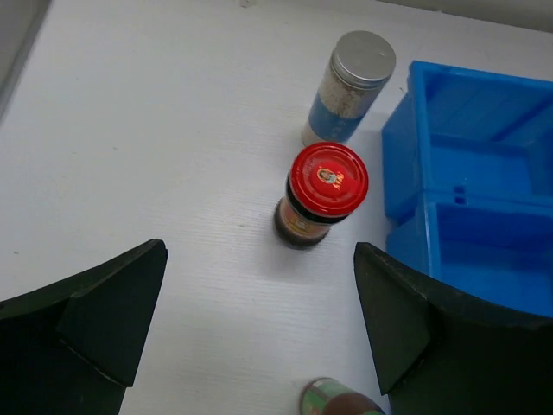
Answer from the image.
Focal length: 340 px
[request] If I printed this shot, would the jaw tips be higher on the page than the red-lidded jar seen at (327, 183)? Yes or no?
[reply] No.
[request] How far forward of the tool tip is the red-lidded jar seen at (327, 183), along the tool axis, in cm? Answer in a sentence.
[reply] For the fingertips to be even with the red-lidded jar seen at (327, 183), the arm must advance 11.0cm.
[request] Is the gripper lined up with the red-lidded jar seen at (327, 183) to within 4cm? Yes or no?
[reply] no
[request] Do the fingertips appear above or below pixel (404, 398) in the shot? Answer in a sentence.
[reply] In the shot, the fingertips are above pixel (404, 398).
